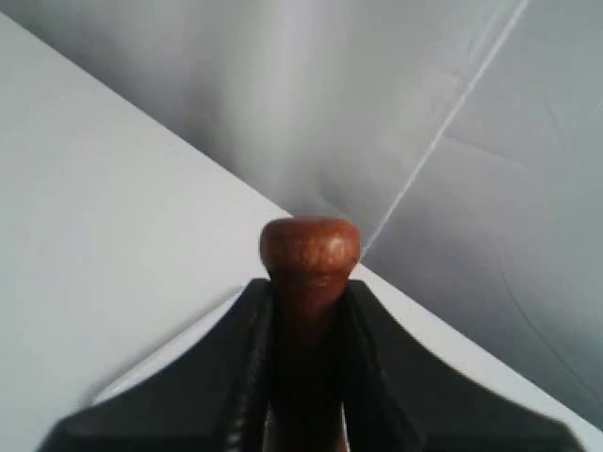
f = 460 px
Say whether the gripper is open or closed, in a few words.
Closed around an object
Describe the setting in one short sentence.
A plain white surface meets a shiny grey backdrop.
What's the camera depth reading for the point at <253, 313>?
9.6 centimeters.
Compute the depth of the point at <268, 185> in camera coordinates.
68.3 centimeters.
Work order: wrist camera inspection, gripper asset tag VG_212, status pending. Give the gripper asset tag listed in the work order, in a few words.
VG_212
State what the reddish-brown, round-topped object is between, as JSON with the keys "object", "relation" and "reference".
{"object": "reddish-brown round-topped object", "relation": "between", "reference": "black gripper fingers"}
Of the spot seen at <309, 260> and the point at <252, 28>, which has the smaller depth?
The spot seen at <309, 260>.
